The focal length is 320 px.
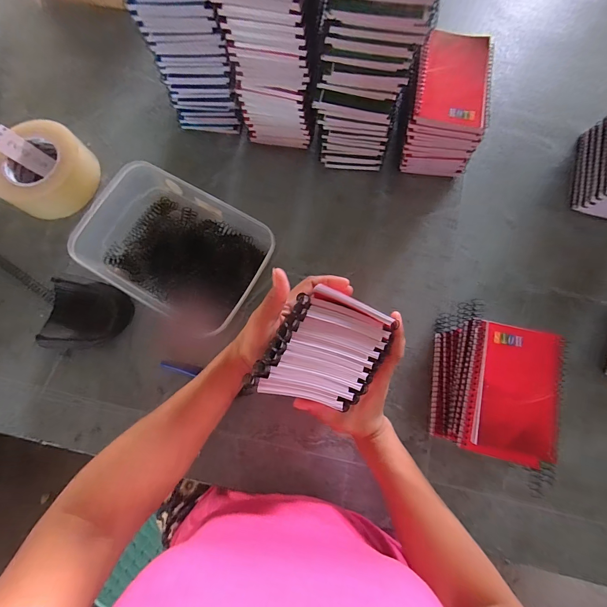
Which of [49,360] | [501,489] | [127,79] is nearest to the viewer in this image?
[501,489]

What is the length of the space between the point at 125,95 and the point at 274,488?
652mm

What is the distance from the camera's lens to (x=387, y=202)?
476 millimetres

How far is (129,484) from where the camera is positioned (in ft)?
0.893

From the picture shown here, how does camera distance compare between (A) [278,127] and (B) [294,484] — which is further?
(A) [278,127]

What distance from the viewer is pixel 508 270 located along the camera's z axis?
44.0 centimetres

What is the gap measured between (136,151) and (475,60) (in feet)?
1.638

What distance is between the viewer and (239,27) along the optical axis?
1.116ft

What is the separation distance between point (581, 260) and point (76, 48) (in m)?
0.876

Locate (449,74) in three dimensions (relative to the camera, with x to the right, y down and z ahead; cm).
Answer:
(17.7, -27.8, 38.7)

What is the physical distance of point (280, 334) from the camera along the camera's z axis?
0.303 metres

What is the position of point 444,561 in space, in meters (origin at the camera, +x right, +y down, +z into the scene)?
(0.133, 0.244, 0.301)

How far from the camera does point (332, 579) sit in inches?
8.26

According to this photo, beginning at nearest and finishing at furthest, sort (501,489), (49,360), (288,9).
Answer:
1. (288,9)
2. (501,489)
3. (49,360)

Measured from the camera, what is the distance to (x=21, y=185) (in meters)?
0.455

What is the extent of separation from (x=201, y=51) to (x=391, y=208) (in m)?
0.317

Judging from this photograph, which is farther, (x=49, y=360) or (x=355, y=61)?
(x=49, y=360)

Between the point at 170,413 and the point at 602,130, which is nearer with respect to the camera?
the point at 170,413

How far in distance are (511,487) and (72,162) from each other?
724 millimetres

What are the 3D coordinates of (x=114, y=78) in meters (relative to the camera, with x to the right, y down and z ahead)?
(-0.320, -0.381, 0.540)

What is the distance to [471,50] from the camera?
395 mm

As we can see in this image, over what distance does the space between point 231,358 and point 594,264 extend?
49.0 cm

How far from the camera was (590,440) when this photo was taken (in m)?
0.397
